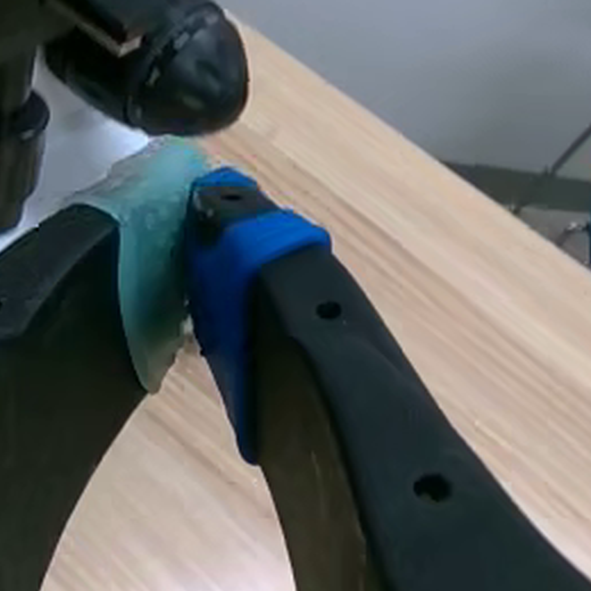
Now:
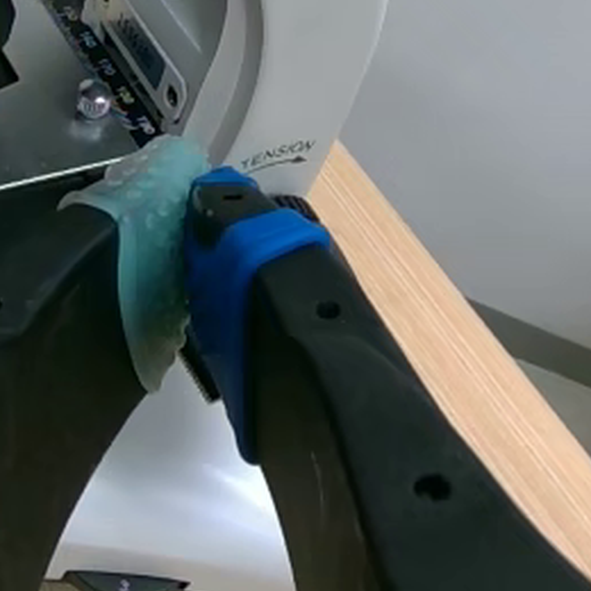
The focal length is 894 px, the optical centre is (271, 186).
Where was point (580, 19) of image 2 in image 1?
out of view
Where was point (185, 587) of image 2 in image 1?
hidden
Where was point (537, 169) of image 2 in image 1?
[357, 0]
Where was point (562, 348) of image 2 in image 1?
hidden
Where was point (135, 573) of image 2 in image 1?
hidden
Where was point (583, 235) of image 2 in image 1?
[413, 53]
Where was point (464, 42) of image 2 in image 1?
out of view
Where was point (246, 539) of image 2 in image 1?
hidden
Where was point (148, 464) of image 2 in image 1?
hidden
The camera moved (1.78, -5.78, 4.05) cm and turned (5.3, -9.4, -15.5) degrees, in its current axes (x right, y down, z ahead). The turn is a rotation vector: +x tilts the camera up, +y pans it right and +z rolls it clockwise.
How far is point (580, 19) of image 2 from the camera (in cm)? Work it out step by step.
In image 1: out of view, so can't triangulate
Estimated depth ≈ 105.9 cm
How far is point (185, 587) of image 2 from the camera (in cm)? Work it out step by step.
In image 1: hidden, so can't triangulate
Estimated depth ≈ 31.4 cm
